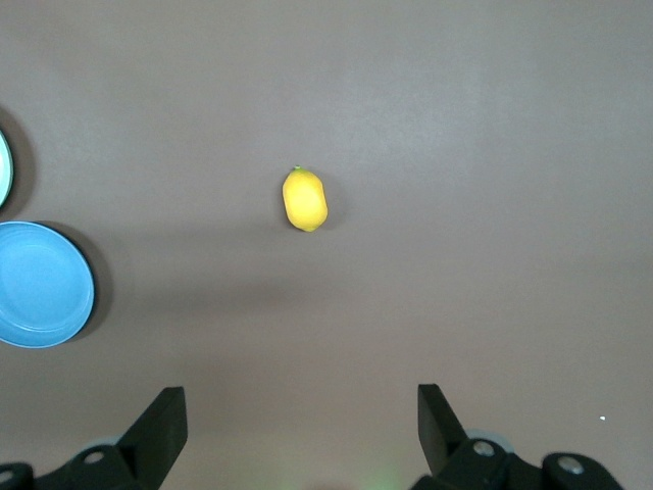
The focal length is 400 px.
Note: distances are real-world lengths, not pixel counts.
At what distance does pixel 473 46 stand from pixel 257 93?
310mm

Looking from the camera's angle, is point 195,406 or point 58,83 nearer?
point 58,83

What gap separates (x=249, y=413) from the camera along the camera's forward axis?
25.91 inches

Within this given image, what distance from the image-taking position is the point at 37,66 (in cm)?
55.2

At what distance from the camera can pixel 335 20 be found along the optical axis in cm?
54.0

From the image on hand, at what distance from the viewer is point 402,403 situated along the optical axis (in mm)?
654

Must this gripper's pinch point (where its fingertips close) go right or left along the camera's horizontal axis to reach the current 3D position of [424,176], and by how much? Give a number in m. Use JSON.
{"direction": "right", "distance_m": 0.152}

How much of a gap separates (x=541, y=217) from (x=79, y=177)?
2.279ft

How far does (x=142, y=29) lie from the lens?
21.35 inches

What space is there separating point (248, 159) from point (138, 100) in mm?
176

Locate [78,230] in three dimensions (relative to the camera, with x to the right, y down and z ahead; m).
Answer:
(-0.383, -0.025, 0.598)

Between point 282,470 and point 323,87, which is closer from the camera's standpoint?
point 323,87

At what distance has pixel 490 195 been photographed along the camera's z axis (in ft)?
1.92

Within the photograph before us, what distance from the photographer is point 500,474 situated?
9.5 cm

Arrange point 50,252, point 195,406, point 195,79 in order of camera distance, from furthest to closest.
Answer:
point 195,406 > point 50,252 > point 195,79

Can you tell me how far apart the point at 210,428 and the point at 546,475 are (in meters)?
0.67

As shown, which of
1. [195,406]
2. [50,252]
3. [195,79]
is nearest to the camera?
[195,79]

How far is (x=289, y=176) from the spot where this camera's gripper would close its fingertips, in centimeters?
41.4

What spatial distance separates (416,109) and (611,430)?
626mm

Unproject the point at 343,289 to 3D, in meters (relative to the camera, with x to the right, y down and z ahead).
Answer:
(0.022, 0.067, 0.615)

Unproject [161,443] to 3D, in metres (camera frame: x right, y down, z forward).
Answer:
(-0.054, 0.064, 0.127)

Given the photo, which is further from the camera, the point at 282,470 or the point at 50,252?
the point at 282,470

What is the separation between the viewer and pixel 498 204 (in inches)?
23.18

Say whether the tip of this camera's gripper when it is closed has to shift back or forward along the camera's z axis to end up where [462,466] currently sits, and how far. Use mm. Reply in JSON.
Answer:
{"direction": "back", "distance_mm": 66}

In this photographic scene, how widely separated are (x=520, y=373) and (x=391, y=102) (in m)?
0.48

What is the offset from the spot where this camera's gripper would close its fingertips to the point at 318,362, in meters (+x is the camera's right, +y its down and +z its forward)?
(-0.006, 0.129, 0.476)

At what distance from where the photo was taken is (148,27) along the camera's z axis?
0.54 metres
